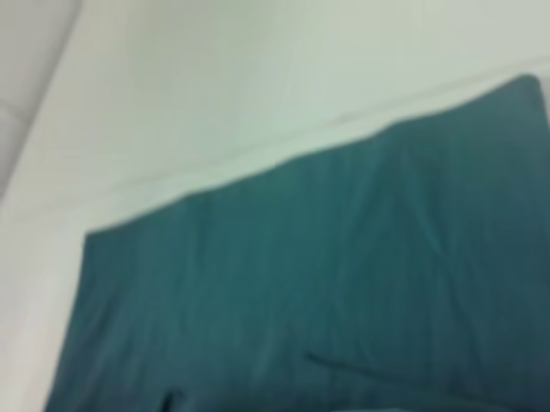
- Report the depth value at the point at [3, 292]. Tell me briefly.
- Roughly 76.9 cm from the viewpoint.
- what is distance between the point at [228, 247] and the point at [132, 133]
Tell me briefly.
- ~32.1 cm
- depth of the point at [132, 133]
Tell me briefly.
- About 73.9 cm.
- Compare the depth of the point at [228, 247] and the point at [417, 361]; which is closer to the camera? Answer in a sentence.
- The point at [417, 361] is in front.
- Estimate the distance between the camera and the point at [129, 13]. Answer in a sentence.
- I'd say 96.6 cm.
